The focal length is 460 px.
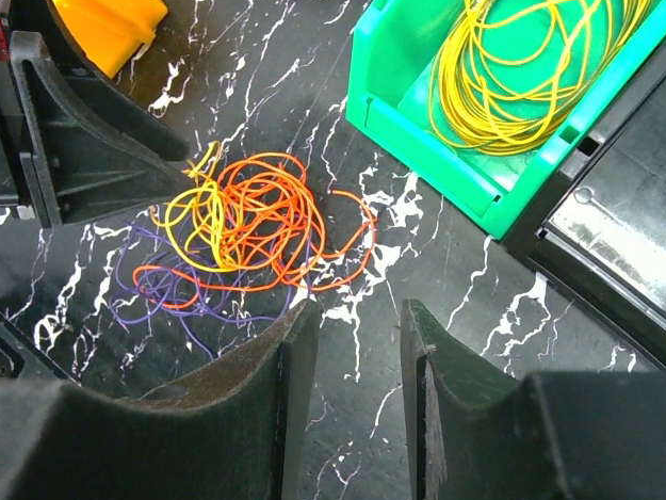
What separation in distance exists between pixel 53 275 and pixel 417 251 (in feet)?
1.080

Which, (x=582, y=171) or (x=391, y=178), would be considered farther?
(x=391, y=178)

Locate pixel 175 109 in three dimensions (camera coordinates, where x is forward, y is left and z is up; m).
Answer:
(0.379, 0.123, 0.111)

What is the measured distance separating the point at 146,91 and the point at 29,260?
19.3cm

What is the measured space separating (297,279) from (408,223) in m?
0.090

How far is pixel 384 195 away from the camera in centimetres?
30.8

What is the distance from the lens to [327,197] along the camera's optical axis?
0.325m

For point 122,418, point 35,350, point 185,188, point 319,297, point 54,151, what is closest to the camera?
point 122,418

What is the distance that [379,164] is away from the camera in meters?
0.310

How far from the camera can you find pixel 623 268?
246 mm

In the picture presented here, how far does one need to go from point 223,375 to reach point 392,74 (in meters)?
0.230

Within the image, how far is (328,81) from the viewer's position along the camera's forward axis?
32.6 cm

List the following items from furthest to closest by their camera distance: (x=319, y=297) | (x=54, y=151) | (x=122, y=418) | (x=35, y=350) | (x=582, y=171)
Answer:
(x=35, y=350)
(x=319, y=297)
(x=54, y=151)
(x=582, y=171)
(x=122, y=418)

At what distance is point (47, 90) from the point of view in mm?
226

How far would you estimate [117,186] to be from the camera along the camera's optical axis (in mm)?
286

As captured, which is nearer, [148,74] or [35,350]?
[148,74]

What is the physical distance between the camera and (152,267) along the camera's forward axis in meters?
0.386

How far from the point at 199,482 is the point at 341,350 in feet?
0.868

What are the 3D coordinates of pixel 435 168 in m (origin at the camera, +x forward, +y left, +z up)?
(0.256, -0.058, 0.046)

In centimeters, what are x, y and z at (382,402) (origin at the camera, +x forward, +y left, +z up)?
(30.8, -3.4, -10.3)

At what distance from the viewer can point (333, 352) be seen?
32.3 cm

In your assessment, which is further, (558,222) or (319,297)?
(319,297)

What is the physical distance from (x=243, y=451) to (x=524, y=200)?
0.623ft
